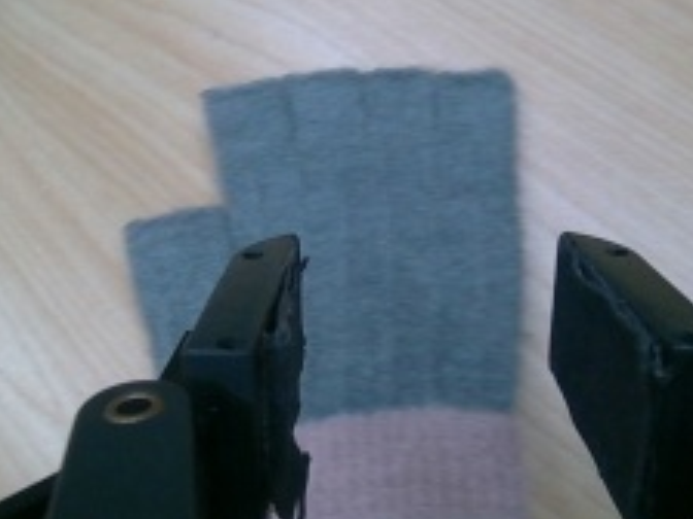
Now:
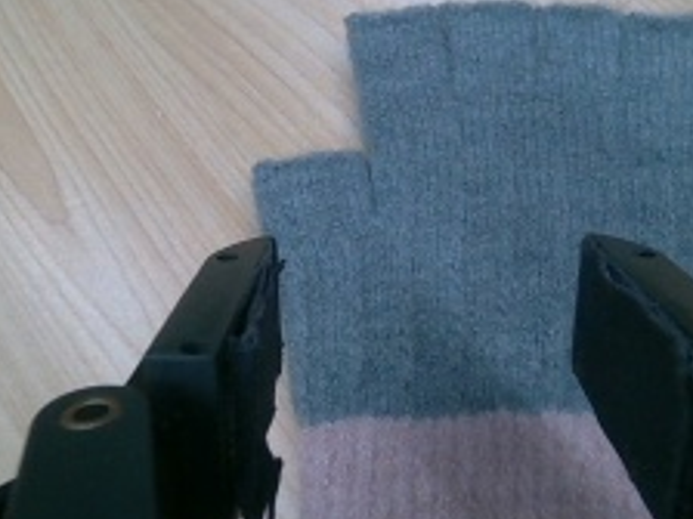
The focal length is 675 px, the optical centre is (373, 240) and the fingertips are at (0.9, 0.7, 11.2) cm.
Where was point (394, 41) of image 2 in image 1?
[243, 110]
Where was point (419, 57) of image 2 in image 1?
[265, 121]
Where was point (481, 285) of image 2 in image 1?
[322, 309]
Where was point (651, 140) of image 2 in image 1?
[462, 175]
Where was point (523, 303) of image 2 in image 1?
[357, 321]
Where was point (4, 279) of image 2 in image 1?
out of view
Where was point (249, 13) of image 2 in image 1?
[122, 95]
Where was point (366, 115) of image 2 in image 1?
[223, 174]
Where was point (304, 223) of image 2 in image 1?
[170, 271]
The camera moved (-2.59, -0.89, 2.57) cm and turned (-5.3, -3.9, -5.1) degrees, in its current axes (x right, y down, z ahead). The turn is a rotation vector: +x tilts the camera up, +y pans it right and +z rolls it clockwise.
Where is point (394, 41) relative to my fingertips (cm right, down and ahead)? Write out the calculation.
Same point in image 1: (243, 110)
Lens distortion: small
Corrected for the turn = (243, 110) rotated by (5.3, 3.9, 5.1) degrees = (303, 36)
Shift in x = 303 - 394 = -91 px
Pixels from centre = 303 - 373 = -70 px
Depth = (focal length * move right - pixels from centre * move ahead) / shift = (675 * (-2.59) - (-70) * 2.57) / (-91) = (-1748.25 - (-179.9)) / (-91) = -1568.35 / (-91) = 17.2 cm
Right of the camera = (x - centre x) * depth / focal length = (394 - 373) * 17.2 / 675 = 0.5 cm
Down from the camera = (y - centre y) * depth / focal length = (41 - 240) * 17.2 / 675 = -5.1 cm
Offset = (right, down, depth) - fingertips = (0.5, -5.1, 17.2) - (0.9, 0.7, 11.2) = (-0.4, -5.8, 6.0) cm
Between the fingers? no
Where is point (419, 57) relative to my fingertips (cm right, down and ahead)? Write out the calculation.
Same point in image 1: (265, 121)
Lens distortion: small
Corrected for the turn = (265, 121) rotated by (5.3, 3.9, 5.1) degrees = (324, 49)
Shift in x = 324 - 419 = -95 px
Pixels from centre = 324 - 373 = -49 px
Depth = (focal length * move right - pixels from centre * move ahead) / shift = (675 * (-2.59) - (-49) * 2.57) / (-95) = (-1748.25 - (-125.93)) / (-95) = -1622.32 / (-95) = 17.1 cm
Right of the camera = (x - centre x) * depth / focal length = (419 - 373) * 17.1 / 675 = 1.2 cm
Down from the camera = (y - centre y) * depth / focal length = (57 - 240) * 17.1 / 675 = -4.6 cm
Offset = (right, down, depth) - fingertips = (1.2, -4.6, 17.1) - (0.9, 0.7, 11.2) = (0.3, -5.3, 5.9) cm
Between the fingers? no
